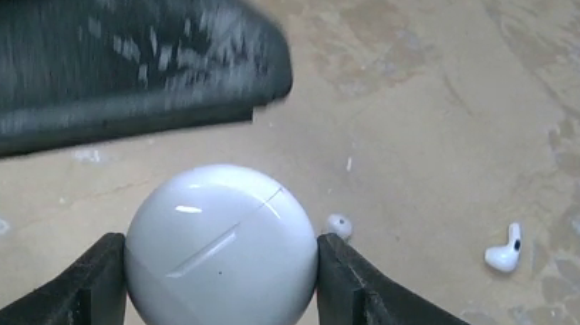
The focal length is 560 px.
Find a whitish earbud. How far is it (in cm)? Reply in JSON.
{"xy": [503, 257], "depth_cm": 30.1}
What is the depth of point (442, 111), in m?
0.357
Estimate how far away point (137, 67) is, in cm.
8.9
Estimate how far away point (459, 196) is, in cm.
32.9
